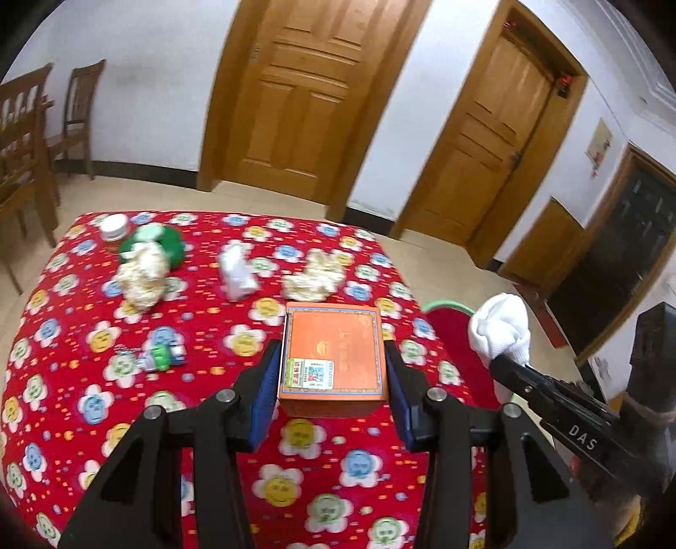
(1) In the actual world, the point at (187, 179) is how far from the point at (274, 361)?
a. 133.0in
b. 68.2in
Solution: b
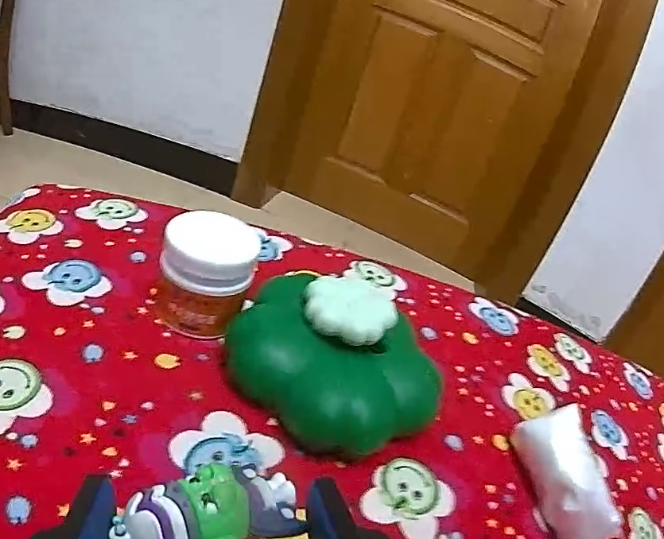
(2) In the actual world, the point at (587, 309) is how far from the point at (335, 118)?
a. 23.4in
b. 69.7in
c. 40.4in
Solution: c
